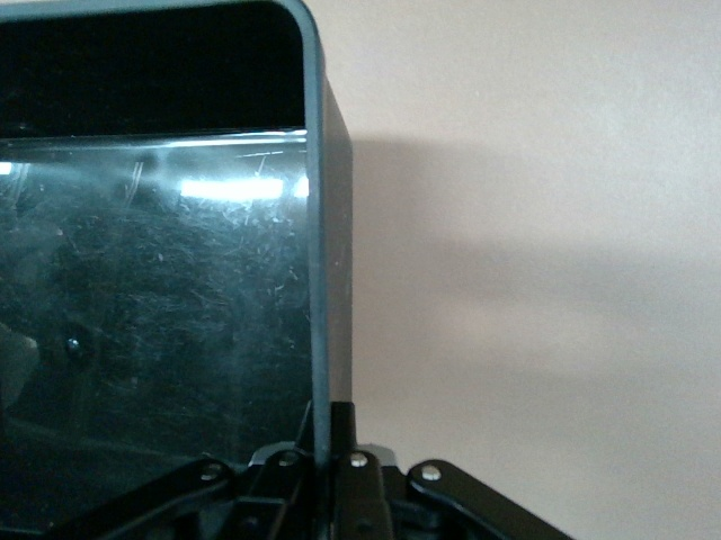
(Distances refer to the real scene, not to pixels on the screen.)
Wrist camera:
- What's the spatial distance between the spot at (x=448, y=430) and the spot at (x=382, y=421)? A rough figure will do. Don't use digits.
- four centimetres
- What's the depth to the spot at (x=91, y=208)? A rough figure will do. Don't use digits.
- twenty-three centimetres
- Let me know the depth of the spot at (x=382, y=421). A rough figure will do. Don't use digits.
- twenty-six centimetres
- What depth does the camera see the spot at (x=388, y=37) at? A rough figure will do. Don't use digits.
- twenty-one centimetres
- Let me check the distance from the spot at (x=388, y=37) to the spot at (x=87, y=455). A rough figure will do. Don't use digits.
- twenty-seven centimetres
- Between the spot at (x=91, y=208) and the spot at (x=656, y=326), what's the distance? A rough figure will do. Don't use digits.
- thirty-one centimetres
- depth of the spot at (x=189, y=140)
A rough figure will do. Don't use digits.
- twenty-two centimetres
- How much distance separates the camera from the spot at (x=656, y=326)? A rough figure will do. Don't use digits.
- twenty-three centimetres
